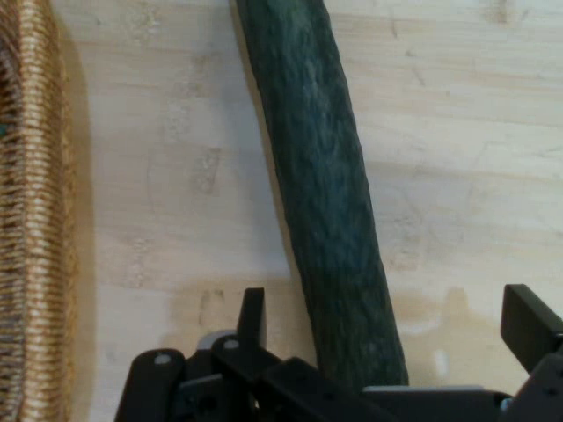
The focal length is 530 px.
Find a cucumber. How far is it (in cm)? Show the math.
Pixel: (294, 56)
Edges: (282, 200), (366, 181)
Apparent span = sqrt((366 - 282)**2 + (200 - 181)**2) = 86 px
True span ~ 3.3 cm
Depth = focal length * true span / apparent span = 530 * 3.3 / 86 = 20.3 cm
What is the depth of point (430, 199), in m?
0.231
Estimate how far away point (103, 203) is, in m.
0.244
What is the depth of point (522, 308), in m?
0.155
